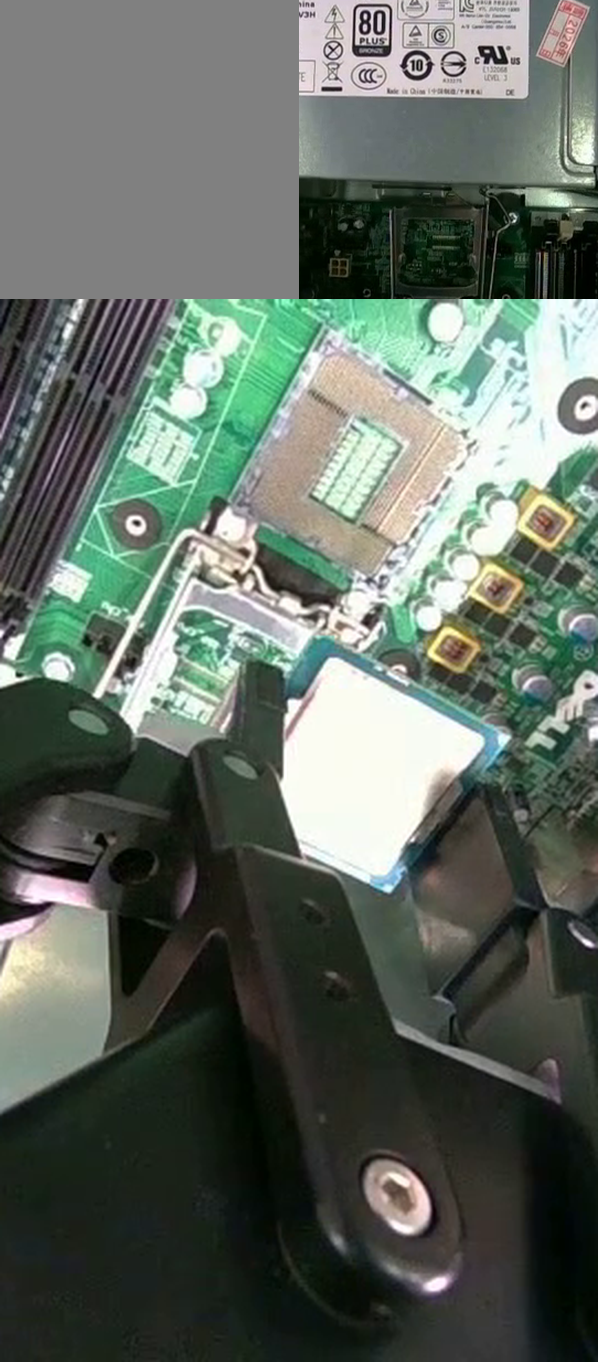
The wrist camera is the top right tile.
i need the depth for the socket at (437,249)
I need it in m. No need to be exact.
About 0.24 m
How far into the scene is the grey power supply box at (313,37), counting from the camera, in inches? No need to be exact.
About 4 in
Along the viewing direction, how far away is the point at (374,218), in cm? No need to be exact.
About 24 cm
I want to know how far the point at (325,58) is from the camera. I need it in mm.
About 98 mm
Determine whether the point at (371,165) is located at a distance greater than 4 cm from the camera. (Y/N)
Y
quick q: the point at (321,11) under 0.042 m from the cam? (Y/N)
N
